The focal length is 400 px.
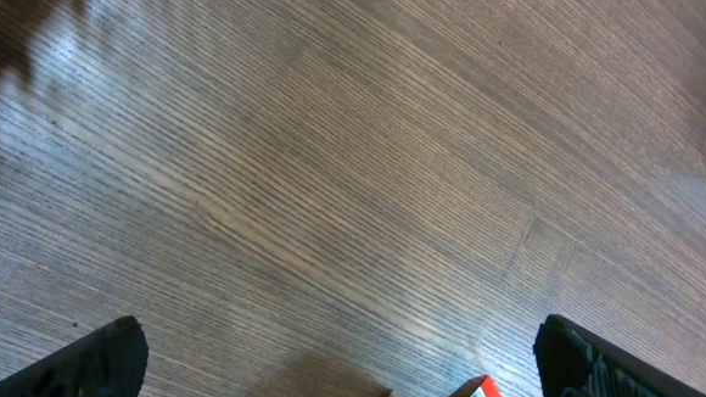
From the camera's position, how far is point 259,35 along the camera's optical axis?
186mm

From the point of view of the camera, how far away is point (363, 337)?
19.9 cm

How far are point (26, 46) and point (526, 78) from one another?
250mm

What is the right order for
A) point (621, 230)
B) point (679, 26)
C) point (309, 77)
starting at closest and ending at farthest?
1. point (309, 77)
2. point (621, 230)
3. point (679, 26)

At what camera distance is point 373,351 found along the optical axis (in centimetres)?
20.0

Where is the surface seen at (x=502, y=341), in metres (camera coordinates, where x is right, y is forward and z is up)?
(0.085, 0.226, -0.081)

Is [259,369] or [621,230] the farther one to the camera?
[621,230]

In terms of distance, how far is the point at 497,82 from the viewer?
0.755 ft

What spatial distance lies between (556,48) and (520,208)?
10.4 centimetres

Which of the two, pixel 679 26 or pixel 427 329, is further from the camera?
pixel 679 26

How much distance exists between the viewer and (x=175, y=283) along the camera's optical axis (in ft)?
0.560

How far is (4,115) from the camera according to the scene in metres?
0.152

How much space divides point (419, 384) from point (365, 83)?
0.523 ft

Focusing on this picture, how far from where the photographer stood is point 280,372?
0.184 meters

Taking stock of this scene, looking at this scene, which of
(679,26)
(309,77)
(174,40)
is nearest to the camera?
(174,40)

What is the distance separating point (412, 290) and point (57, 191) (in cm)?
16.8

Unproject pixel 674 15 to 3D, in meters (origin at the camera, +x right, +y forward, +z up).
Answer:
(0.227, 0.282, 0.130)

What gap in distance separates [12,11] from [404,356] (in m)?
0.233

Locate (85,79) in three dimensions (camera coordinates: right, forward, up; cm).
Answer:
(-11.2, 16.1, 5.0)

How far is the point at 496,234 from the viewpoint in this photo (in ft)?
0.744

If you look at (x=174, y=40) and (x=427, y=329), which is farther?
(x=427, y=329)

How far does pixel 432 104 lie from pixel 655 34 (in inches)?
7.34

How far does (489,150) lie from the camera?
0.227m
